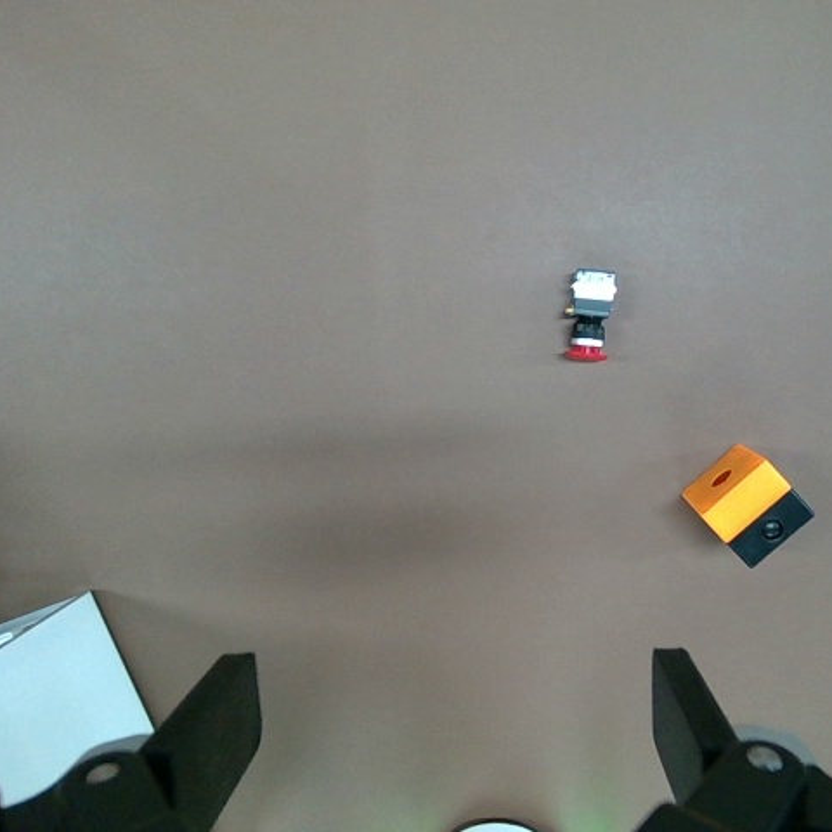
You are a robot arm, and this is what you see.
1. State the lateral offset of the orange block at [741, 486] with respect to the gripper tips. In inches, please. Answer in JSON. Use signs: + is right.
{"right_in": 8.4}
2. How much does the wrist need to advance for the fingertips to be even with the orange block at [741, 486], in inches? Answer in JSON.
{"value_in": 15.2}
